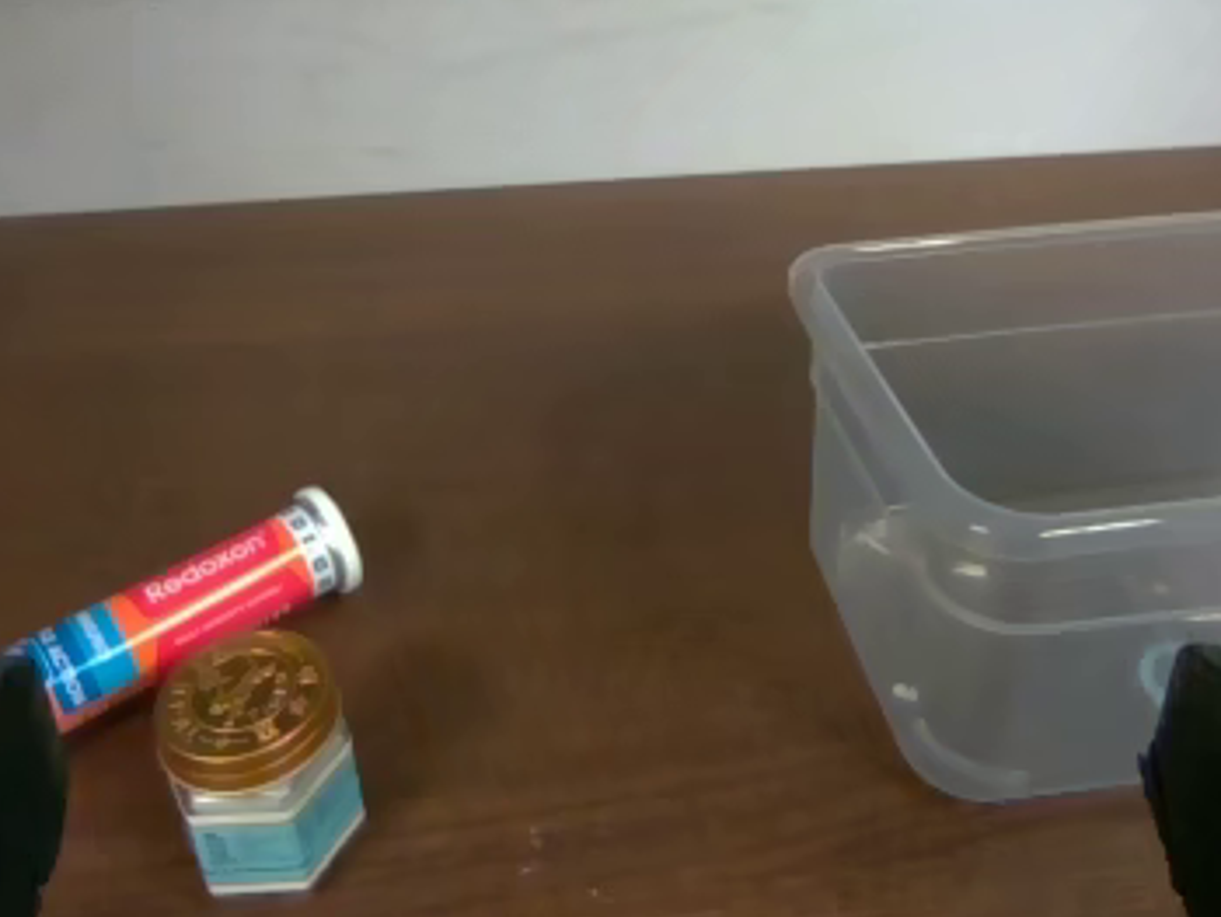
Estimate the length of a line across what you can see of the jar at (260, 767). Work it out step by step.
True span ≈ 3.7 cm
Edges: (176, 796), (348, 738)
Apparent span = √((348 - 176)² + (796 - 738)²) = 182 px
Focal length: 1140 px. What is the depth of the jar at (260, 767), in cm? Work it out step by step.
Distance from the camera = focal length × true span / apparent span = 1140 × 3.7 / 182 = 23.2 cm
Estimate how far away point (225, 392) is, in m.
0.452
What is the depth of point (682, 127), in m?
0.621
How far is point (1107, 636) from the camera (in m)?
0.241
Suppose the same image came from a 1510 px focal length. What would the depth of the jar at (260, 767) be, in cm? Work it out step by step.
Distance from the camera = focal length × true span / apparent span = 1510 × 3.7 / 182 = 30.7 cm
